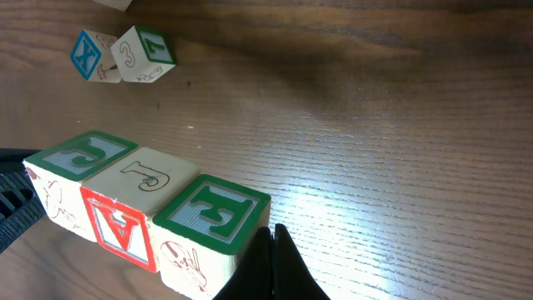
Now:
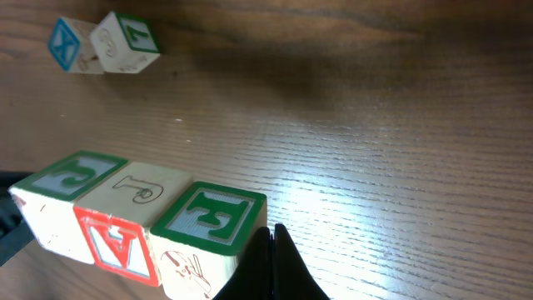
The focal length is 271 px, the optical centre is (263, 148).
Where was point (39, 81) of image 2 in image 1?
[58, 88]
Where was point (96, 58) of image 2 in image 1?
[114, 68]
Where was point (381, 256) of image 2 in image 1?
[384, 260]
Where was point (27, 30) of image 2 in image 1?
[49, 41]
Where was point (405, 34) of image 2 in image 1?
[405, 50]
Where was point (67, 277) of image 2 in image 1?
[75, 280]
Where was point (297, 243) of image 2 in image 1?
[302, 247]
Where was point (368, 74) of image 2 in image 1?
[371, 86]
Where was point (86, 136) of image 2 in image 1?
hidden
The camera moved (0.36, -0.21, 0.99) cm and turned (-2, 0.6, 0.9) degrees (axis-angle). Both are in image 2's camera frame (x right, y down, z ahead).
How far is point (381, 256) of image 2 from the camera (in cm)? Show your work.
In image 1: (384, 260)
Lens distortion: small
Corrected for the turn = (384, 260) rotated by (2, -0.6, -0.9) degrees = (381, 247)
Shift in y = 247 - 256 = -9 px, too small to triangulate
Depth ≈ 16.9 cm
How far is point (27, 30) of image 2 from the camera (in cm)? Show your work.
In image 1: (49, 41)
Lens distortion: small
Corrected for the turn = (49, 41) rotated by (2, -0.6, -0.9) degrees = (39, 32)
Shift in x = 39 - 27 = 12 px
Pixels from centre = 39 - 263 = -224 px
Depth = (focal length * move right - pixels from centre * move ahead) / shift = (271 * 0.36 - (-224) * 0.99) / 12 = (97.56 - (-221.76)) / 12 = 319.32 / 12 = 26.6 cm
